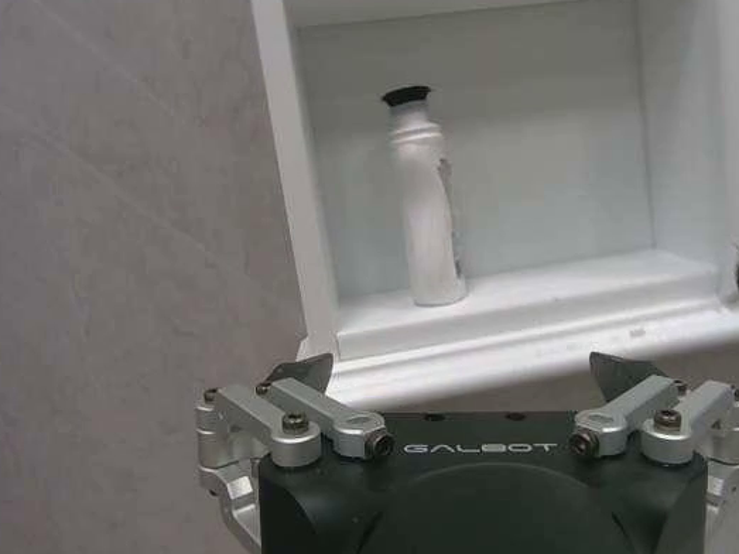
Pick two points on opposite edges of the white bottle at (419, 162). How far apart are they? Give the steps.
Actual size: about 15.6 cm
Edge pixels: (408, 86), (440, 304)
Apparent size = sqrt((440 - 408)^2 + (304 - 86)^2) = 220 px
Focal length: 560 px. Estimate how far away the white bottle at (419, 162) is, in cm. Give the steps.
Distance from the camera = focal length * actual size / apparent size = 560 * 15.6 / 220 = 39.7 cm
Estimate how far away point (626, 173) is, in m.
0.48
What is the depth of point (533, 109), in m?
0.47
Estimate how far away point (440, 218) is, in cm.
39.6
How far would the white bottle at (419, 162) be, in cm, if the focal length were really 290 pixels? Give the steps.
Distance from the camera = focal length * actual size / apparent size = 290 * 15.6 / 220 = 20.6 cm
